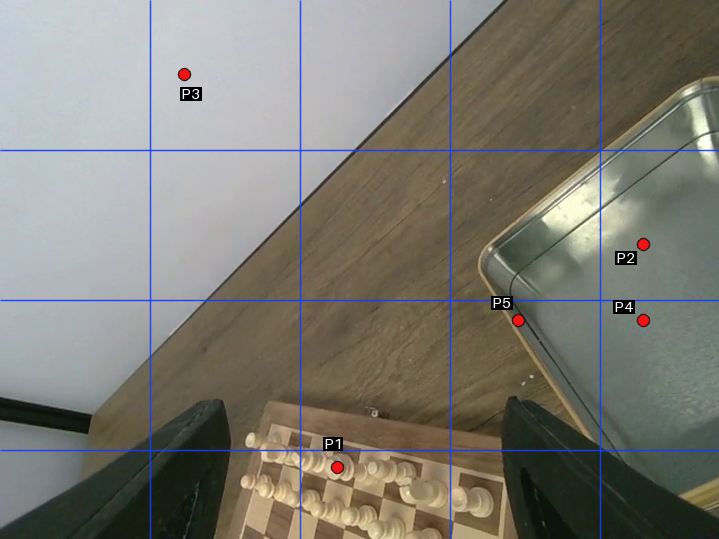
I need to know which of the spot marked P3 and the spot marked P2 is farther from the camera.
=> The spot marked P3.
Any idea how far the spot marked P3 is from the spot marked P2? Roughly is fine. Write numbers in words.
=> Fifty centimetres.
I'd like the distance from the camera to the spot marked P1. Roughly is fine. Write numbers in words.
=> Thirty-two centimetres.
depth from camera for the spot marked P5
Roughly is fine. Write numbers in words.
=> Thirty centimetres.
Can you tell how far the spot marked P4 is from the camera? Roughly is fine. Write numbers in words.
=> Twenty-eight centimetres.
